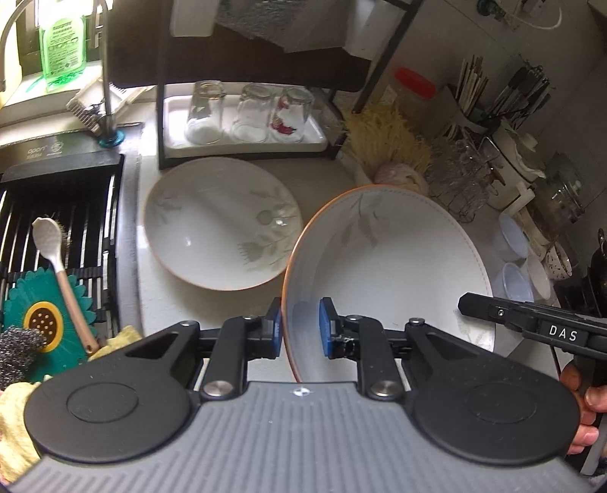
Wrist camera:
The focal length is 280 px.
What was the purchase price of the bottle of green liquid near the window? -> The photo cannot tell.
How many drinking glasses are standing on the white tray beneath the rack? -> There are three glasses on the white tray.
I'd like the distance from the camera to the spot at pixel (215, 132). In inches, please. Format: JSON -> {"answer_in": 16.3}
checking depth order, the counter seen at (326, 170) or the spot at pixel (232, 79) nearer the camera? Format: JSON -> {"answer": "spot at pixel (232, 79)"}
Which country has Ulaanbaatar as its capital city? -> Mongolia.
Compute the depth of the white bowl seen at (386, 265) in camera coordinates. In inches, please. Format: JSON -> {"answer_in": 8.1}
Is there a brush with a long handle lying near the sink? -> Yes, there is.
